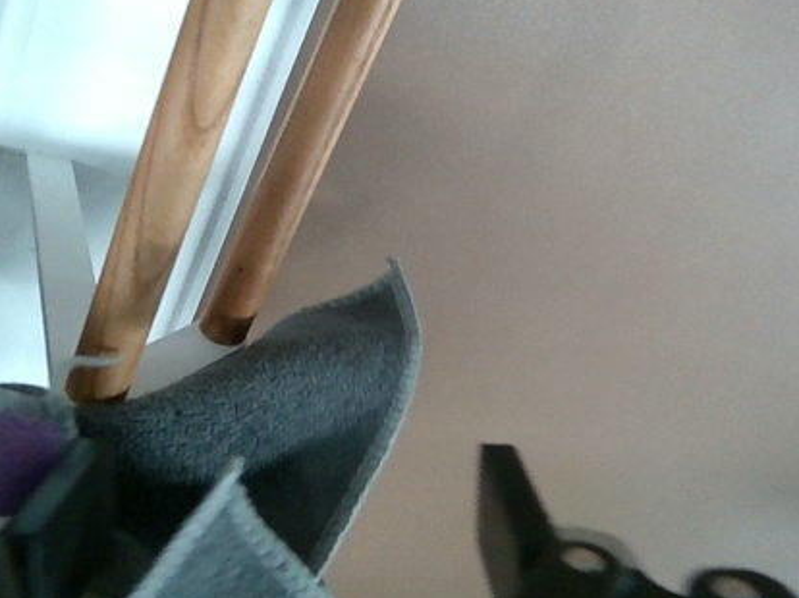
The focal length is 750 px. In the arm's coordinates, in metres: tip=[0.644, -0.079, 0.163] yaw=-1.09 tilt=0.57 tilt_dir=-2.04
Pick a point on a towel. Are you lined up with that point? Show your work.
Towel: pixel (282, 411)
Going straight down, the gripper lands at: (247, 372)
Gap right in the picture: about 0.008 m
Gap up in the picture: about -0.011 m
Picture right, in the arm's axes = (cos(yaw), sin(yaw)) = (cos(-1.09), sin(-1.09)) = (0.462, -0.887)
Picture up, in the arm's axes = (-sin(yaw), cos(yaw)) = (0.887, 0.462)
Move = gap right * picture right + gap up * picture up = 0.008 * (0.462, -0.887) + (-0.011) * (0.887, 0.462) = (-0.006, -0.012) m
Goal = tip + move = (0.644, -0.079) + (-0.006, -0.012) = (0.638, -0.091) m
Distance to move = sqrt((-0.006)^2 + (-0.012)^2) = 0.013 m
Lined up (within 0.02 m)? 0.013 < 0.02, so yes
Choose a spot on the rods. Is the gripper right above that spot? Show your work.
Rods: pixel (195, 108)
Going straight down, the gripper lands at: (247, 372)
Gap right in the picture: about -0.005 m
Gap up in the picture: about 0.079 m
Picture right, in the arm's axes = (cos(yaw), sin(yaw)) = (cos(-1.09), sin(-1.09)) = (0.462, -0.887)
Picture up, in the arm's axes = (-sin(yaw), cos(yaw)) = (0.887, 0.462)
Move = gap right * picture right + gap up * picture up = -0.005 * (0.462, -0.887) + 0.079 * (0.887, 0.462) = (0.068, 0.041) m
Goal = tip + move = (0.644, -0.079) + (0.068, 0.041) = (0.712, -0.038) m
Distance to move = sqrt(0.068^2 + 0.041^2) = 0.079 m
Lined up (within 0.02 m)? 0.079 >= 0.02, so no
